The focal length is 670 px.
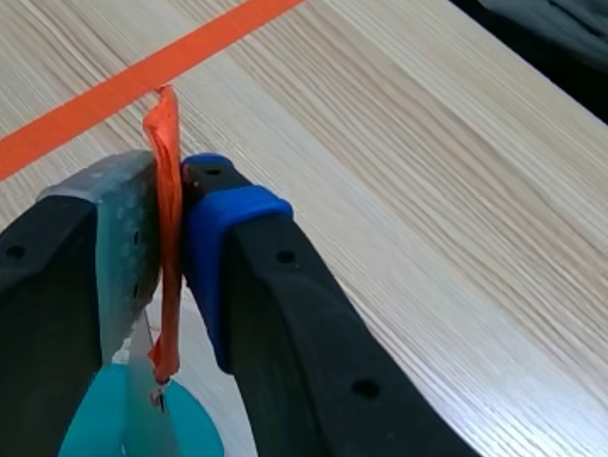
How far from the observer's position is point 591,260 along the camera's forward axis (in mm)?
361

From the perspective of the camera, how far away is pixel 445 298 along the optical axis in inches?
13.05

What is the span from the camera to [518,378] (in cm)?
32.2

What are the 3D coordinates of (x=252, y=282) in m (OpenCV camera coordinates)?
(-0.007, 0.007, 0.089)

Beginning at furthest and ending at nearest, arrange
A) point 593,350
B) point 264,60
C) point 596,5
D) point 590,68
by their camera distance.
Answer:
point 590,68
point 596,5
point 264,60
point 593,350

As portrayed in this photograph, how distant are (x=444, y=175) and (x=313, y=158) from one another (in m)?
0.072

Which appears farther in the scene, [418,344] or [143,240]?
[418,344]

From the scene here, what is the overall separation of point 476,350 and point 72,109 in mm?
229

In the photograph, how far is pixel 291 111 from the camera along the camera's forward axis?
14.13 inches

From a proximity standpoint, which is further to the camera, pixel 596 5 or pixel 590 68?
pixel 590 68

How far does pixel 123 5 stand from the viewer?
365 mm

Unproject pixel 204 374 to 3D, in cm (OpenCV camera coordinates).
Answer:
(-4.3, 6.2, 28.7)

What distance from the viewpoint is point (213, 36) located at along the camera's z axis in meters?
0.370

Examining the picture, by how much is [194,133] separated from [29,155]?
8.3 centimetres

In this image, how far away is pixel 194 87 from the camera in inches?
13.82

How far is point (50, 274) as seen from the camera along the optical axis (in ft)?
0.275

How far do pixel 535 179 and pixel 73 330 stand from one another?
12.86 inches

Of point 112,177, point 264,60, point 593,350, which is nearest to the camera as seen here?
point 112,177

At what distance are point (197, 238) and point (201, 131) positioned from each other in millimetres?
238

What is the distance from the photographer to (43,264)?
82mm

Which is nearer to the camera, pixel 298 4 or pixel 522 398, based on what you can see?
pixel 522 398

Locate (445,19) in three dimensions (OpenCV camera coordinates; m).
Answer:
(0.089, -0.132, 0.419)
